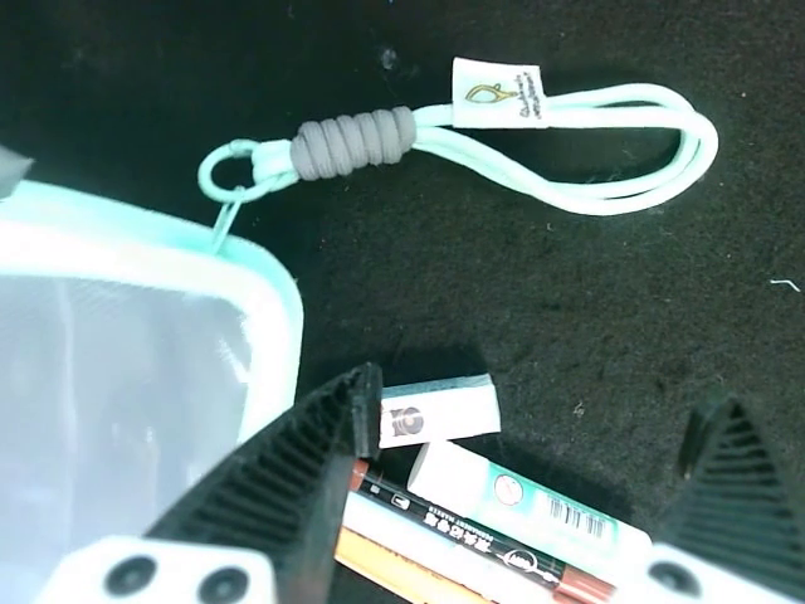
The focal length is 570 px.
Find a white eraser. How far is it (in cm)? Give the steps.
Position in the image: (443, 409)
Endpoints: (433, 382), (441, 439)
Span in the image = √((441 − 433)² + (439 − 382)²) = 58 px
True span ≈ 1.9 cm
Depth = focal length × true span / span in the image = 570 × 1.9 / 58 = 18.7 cm
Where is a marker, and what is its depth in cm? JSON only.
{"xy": [569, 581], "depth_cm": 19.4}
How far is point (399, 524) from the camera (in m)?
0.194
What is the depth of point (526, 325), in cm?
19.7
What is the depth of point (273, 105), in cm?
19.1
